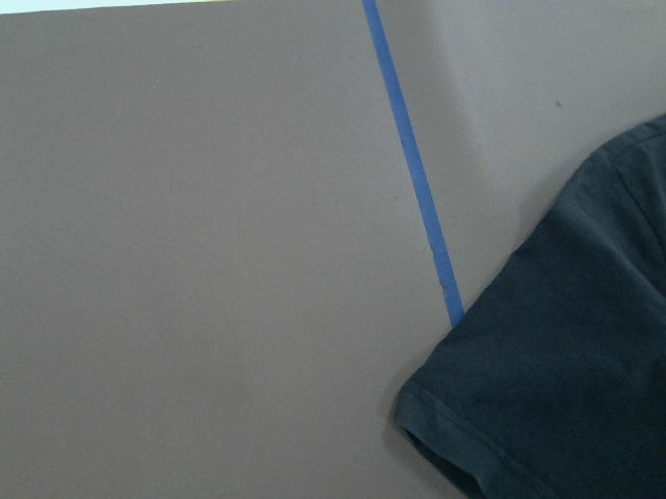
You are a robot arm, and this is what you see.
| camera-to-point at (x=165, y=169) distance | 275 mm. |
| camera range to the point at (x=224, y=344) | 242 mm. |
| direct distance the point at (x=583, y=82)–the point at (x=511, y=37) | 58 mm. |
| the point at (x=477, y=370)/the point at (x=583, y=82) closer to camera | The point at (x=477, y=370). |
